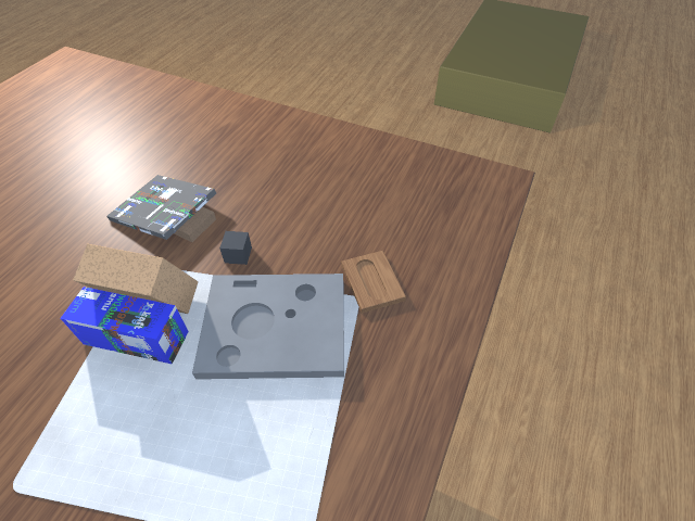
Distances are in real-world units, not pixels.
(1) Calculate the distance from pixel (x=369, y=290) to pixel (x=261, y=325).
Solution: roughly 13.0 cm
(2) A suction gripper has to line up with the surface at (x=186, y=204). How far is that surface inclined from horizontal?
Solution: roughly 10°
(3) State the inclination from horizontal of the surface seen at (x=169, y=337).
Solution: roughly 90°
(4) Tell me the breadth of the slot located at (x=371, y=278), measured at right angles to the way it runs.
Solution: roughly 2.2 cm
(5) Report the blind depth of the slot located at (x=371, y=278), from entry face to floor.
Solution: roughly 0.4 cm
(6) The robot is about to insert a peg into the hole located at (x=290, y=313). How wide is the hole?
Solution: roughly 1.2 cm
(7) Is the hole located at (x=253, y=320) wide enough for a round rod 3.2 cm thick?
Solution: yes
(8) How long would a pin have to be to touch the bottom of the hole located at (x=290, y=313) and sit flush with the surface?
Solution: roughly 1.2 cm
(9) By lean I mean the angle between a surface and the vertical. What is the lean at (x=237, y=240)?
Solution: roughly 90°
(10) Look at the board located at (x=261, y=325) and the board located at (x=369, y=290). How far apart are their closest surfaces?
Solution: roughly 0.5 cm
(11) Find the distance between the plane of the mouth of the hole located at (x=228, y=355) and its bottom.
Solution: roughly 0.6 cm
